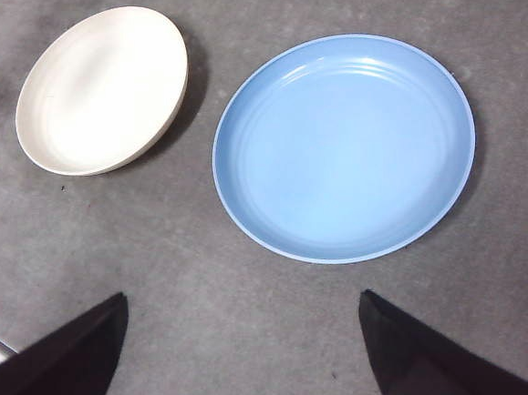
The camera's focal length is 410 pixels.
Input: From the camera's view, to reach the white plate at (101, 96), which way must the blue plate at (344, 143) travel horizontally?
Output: Left
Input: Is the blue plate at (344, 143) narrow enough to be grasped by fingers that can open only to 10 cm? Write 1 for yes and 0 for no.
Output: 0
